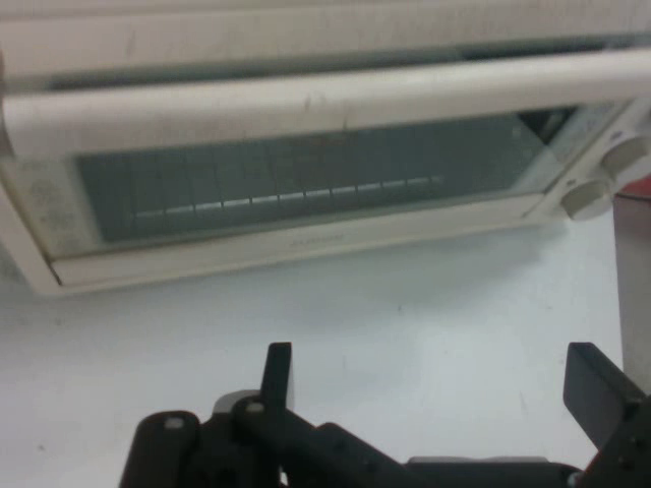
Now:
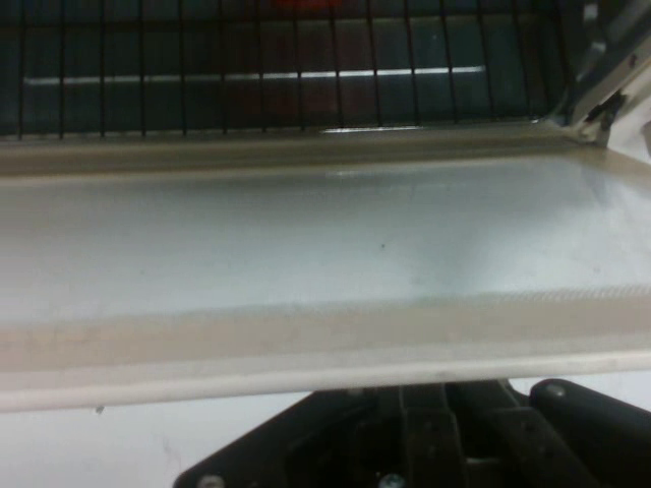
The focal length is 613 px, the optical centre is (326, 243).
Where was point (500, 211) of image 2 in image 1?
[489, 284]
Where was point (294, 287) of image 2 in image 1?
[353, 361]
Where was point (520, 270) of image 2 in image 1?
[513, 325]
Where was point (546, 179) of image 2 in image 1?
[514, 257]
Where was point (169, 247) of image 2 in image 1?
[252, 344]
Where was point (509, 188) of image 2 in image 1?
[490, 267]
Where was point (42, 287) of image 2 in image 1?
[157, 390]
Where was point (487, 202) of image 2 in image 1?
[478, 279]
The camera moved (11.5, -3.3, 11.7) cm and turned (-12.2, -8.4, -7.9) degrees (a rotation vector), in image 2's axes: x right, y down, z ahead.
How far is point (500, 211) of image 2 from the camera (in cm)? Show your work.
Same point in image 1: (489, 284)
Lens distortion: small
Without the rotation = (489, 284) rotated by (12.2, 8.4, 7.9) degrees = (592, 182)
Parallax in x = 592 - 500 = 92 px
Pixels from centre = 592 - 326 = 266 px
Depth = (focal length * move right - pixels from centre * move ahead) / parallax = (613 * 11.5 - 266 * 11.7) / 92 = (7049.5 - 3112.2) / 92 = 3937.3 / 92 = 42.8 cm
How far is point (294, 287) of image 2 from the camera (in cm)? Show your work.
Same point in image 1: (353, 361)
Lens distortion: small
Without the rotation = (353, 361) rotated by (12.2, 8.4, 7.9) degrees = (435, 239)
Parallax in x = 435 - 294 = 141 px
Pixels from centre = 435 - 326 = 109 px
Depth = (focal length * move right - pixels from centre * move ahead) / parallax = (613 * 11.5 - 109 * 11.7) / 141 = (7049.5 - 1275.3) / 141 = 5774.2 / 141 = 41.0 cm
